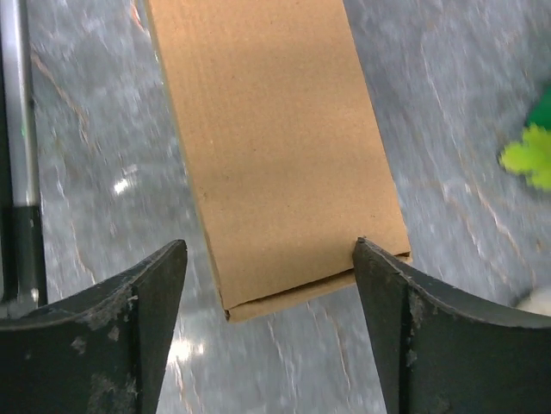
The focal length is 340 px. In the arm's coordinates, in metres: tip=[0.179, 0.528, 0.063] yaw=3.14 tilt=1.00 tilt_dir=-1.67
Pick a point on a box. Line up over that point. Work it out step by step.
Box: at (281, 146)
Spot straight below the gripper: (268, 248)
Gap right in the image ≈ 0.005 m
Gap up in the image ≈ 0.045 m
Image right, in the arm's axes = (cos(yaw), sin(yaw)) = (cos(3.14), sin(3.14)) = (-1.000, 0.002)
Image up, in the arm's axes = (-sin(yaw), cos(yaw)) = (-0.002, -1.000)
Move = gap right × image right + gap up × image up = 0.005 × (-1.000, 0.002) + 0.045 × (-0.002, -1.000) = (-0.005, -0.045) m
New position = tip + move = (0.179, 0.528) + (-0.005, -0.045) = (0.174, 0.483) m
Length of the move = √((-0.005)² + (-0.045)²) = 0.045 m
Lined up to begin with (within 0.02 m)? 0.045 ≥ 0.02, so no
